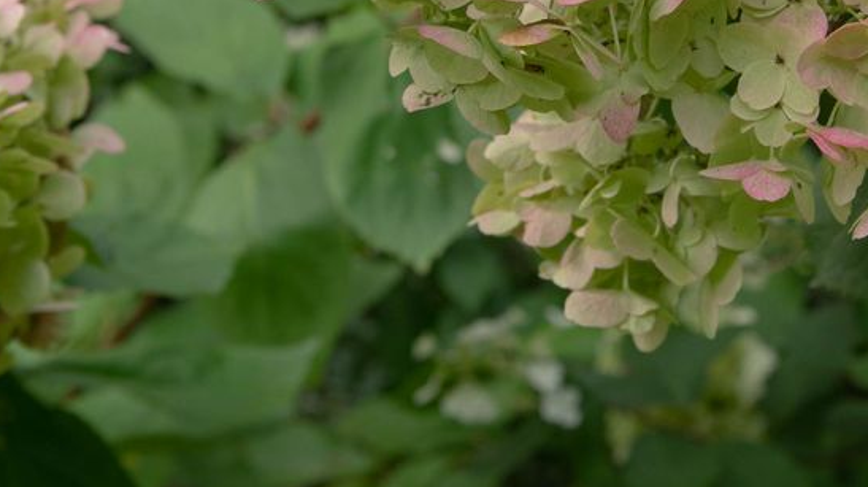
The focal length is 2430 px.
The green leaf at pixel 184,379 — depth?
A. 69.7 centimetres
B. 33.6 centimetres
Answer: A. 69.7 centimetres
